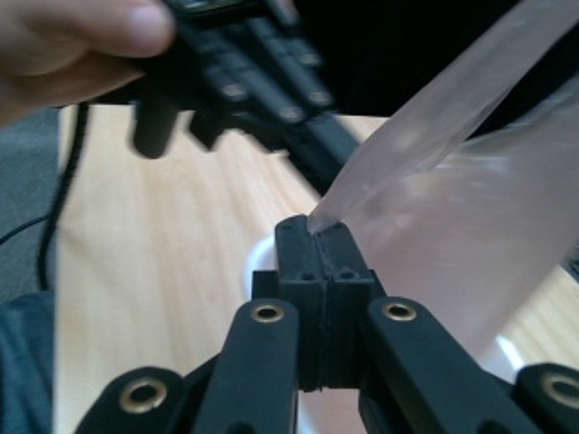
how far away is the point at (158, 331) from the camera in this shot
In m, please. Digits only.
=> 0.317
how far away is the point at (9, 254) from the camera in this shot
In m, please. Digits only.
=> 0.974
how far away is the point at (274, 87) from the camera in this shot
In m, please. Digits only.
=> 0.159
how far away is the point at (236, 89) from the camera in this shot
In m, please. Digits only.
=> 0.141
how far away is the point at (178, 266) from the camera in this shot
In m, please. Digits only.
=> 0.365
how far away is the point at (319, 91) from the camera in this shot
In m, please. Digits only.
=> 0.165
